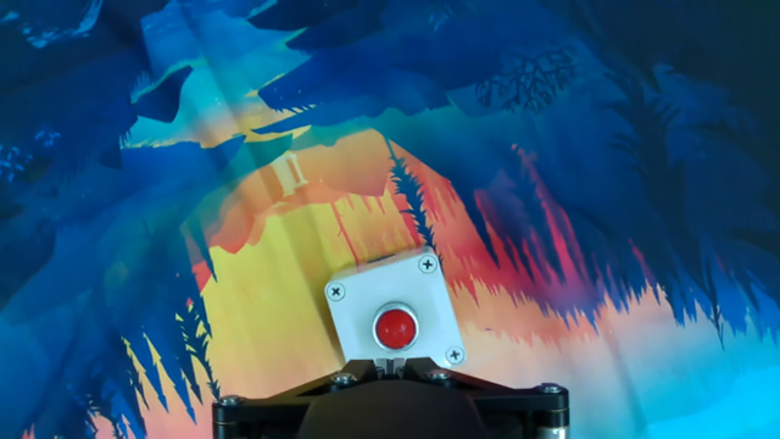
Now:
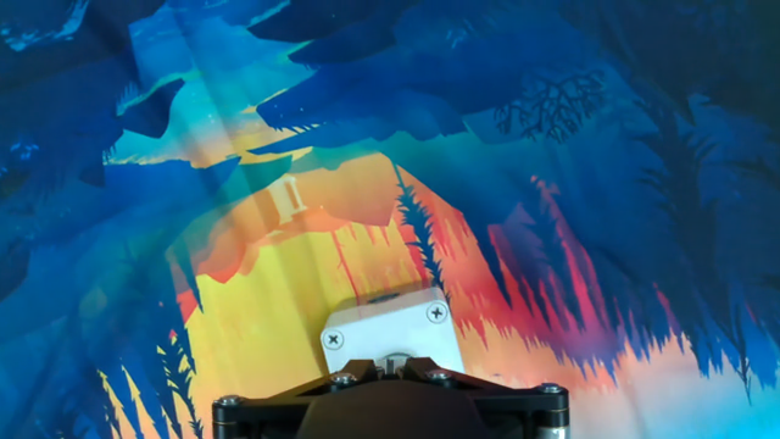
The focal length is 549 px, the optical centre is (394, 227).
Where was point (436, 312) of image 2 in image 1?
[427, 264]
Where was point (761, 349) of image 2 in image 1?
[731, 297]
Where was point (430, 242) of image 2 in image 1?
[422, 209]
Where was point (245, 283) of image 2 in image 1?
[254, 252]
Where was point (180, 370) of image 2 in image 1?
[198, 334]
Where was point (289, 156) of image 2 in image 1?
[289, 135]
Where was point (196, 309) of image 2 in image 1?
[210, 278]
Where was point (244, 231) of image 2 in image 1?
[251, 203]
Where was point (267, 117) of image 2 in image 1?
[268, 100]
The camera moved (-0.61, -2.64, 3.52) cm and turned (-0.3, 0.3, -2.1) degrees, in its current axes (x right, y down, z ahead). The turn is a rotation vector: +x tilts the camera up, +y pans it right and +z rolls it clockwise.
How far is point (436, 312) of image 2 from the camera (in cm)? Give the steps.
In image 1: (427, 264)
Lens distortion: small
Corrected for the turn = (427, 264) rotated by (0.3, -0.3, 2.1) degrees = (423, 262)
Parallax in y = 262 − 312 = -50 px
Pixels from centre = 262 − 227 = 35 px
Depth = (focal length × move down − pixels from centre × move ahead) ÷ parallax = (549 × (-2.64) − 35 × 3.52) ÷ (-50) = (-1449.36 − 123.2) ÷ (-50) = -1572.56 ÷ (-50) = 31.5 cm
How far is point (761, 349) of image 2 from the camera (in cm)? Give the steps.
In image 1: (731, 297)
Lens distortion: small
Corrected for the turn = (731, 297) rotated by (0.3, -0.3, 2.1) degrees = (724, 306)
Parallax in y = 306 − 349 = -43 px
Pixels from centre = 306 − 227 = 79 px
Depth = (focal length × move down − pixels from centre × move ahead) ÷ parallax = (549 × (-2.64) − 79 × 3.52) ÷ (-43) = (-1449.36 − 278.08) ÷ (-43) = -1727.44 ÷ (-43) = 40.2 cm
